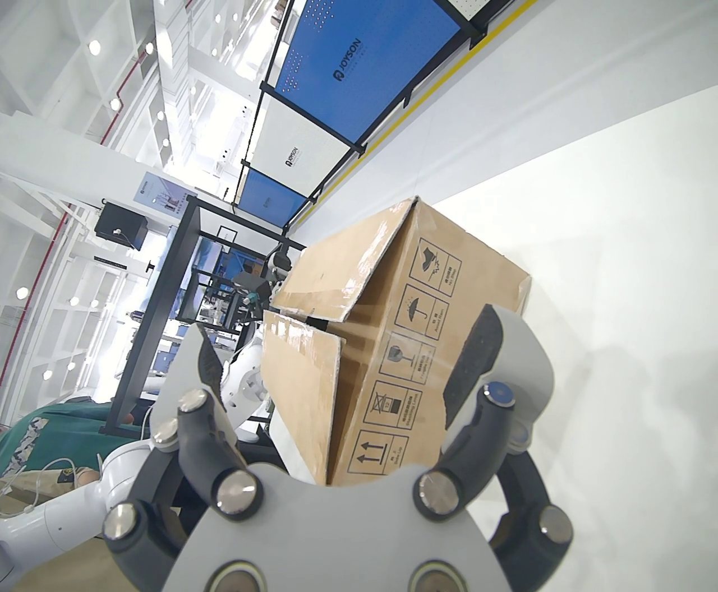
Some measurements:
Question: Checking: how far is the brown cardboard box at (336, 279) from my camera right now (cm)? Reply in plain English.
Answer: The range from the camera to the brown cardboard box at (336, 279) is 25.6 cm.

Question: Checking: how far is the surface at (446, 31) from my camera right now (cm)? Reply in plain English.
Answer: The range from the camera to the surface at (446, 31) is 176.8 cm.

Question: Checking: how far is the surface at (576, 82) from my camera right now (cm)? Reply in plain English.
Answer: The range from the camera to the surface at (576, 82) is 101.4 cm.

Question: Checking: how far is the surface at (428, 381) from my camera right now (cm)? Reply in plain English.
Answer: The range from the camera to the surface at (428, 381) is 23.1 cm.

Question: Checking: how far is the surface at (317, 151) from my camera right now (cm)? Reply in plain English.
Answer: The range from the camera to the surface at (317, 151) is 318.2 cm.

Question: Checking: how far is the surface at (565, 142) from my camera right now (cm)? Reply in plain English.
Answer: The range from the camera to the surface at (565, 142) is 99.8 cm.

